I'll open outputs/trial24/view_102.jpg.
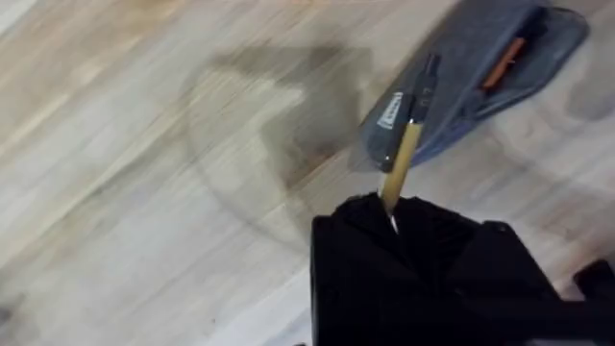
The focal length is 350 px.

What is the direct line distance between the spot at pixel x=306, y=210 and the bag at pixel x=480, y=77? about 231 millimeters
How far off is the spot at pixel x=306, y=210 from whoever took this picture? about 423 millimeters
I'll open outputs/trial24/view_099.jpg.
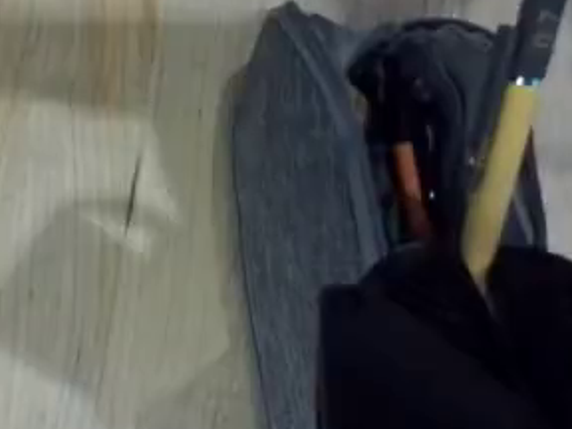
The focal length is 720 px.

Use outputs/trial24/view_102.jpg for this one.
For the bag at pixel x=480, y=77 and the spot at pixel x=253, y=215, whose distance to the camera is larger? the spot at pixel x=253, y=215
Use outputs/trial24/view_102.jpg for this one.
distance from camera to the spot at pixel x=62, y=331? about 439 millimeters
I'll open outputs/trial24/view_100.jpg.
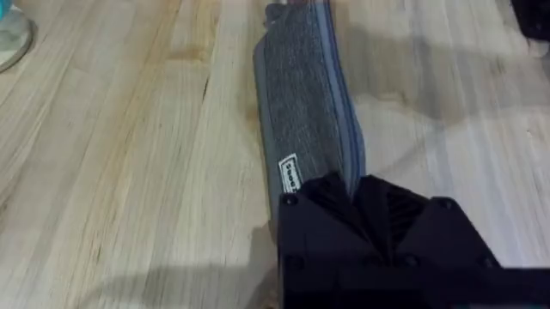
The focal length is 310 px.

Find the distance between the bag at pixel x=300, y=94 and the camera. about 224 millimeters
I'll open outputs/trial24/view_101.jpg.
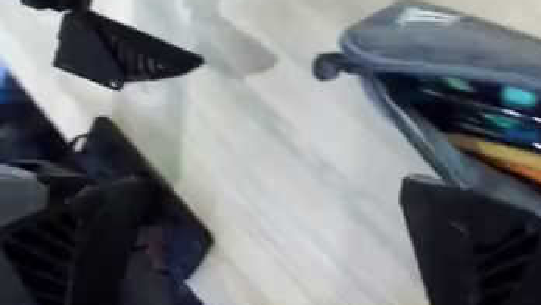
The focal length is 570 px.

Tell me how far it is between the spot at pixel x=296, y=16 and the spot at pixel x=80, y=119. about 315 millimeters
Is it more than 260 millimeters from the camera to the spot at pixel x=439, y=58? yes
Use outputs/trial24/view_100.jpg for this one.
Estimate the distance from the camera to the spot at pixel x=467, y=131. about 330 millimeters
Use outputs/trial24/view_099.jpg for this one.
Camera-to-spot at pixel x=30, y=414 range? about 304 millimeters
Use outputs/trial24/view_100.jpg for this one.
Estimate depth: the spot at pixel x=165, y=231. about 257 millimeters
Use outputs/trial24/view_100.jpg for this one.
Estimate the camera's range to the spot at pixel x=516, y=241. about 285 millimeters
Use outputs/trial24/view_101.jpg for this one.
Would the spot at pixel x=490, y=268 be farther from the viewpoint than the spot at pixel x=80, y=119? no
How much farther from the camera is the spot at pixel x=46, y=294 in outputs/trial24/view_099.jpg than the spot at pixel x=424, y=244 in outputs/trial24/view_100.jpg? 163 millimeters
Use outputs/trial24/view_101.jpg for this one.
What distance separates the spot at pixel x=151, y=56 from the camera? about 417 millimeters
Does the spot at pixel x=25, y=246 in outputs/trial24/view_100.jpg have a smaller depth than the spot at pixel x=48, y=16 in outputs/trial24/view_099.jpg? yes
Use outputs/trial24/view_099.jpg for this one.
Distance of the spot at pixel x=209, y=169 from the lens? about 311 millimeters
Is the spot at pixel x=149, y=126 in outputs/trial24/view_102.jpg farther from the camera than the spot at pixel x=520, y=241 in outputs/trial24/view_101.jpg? yes
